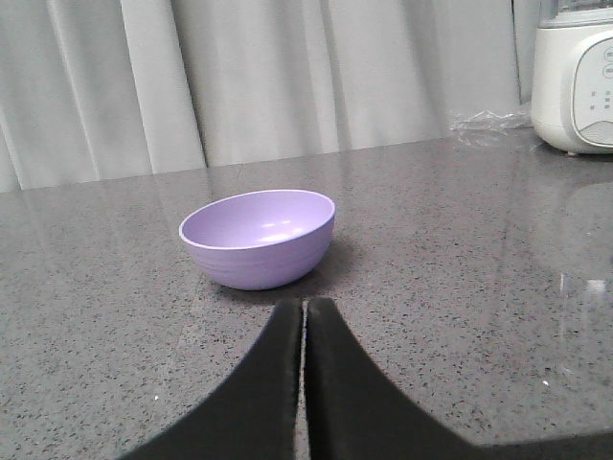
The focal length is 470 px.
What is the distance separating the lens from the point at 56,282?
1.554 feet

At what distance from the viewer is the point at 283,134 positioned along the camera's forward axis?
2.757 ft

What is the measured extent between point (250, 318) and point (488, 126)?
0.637 metres

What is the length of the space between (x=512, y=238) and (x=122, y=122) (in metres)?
0.654

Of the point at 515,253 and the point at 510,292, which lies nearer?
the point at 510,292

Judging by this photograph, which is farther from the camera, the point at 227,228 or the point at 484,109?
the point at 484,109

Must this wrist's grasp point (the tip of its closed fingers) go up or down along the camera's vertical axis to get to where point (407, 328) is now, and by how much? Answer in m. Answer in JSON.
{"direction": "down", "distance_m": 0.048}

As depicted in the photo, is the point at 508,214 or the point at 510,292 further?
the point at 508,214

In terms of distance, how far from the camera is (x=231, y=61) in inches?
31.66

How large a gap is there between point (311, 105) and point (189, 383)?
60.6cm

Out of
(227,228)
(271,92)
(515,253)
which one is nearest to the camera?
(515,253)

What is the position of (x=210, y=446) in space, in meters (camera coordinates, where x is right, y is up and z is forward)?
(-0.012, -0.029, 0.060)

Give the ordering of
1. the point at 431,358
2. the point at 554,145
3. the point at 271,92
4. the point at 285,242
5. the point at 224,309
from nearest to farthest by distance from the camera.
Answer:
the point at 431,358, the point at 285,242, the point at 224,309, the point at 554,145, the point at 271,92

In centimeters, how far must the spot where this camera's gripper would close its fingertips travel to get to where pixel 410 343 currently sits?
21.6

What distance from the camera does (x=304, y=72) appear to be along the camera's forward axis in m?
0.809

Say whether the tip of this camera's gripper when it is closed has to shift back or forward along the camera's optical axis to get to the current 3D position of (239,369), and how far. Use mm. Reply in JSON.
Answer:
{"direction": "back", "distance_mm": 37}

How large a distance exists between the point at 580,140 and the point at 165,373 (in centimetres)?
56.0

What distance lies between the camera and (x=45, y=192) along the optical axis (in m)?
0.819

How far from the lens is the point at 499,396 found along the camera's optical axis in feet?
0.872

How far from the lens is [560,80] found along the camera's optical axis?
60.1cm

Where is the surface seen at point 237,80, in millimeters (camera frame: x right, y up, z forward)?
(-118, 230, 813)

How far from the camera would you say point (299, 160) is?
32.46 inches

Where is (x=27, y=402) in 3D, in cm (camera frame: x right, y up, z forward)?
(-17.9, -11.9, 30.8)

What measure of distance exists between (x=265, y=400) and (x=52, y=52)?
2.863ft

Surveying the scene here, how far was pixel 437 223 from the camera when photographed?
0.497 meters

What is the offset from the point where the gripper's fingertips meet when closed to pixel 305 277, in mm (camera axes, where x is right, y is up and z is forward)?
(-2, -23, 298)

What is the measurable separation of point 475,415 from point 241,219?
27.6 cm
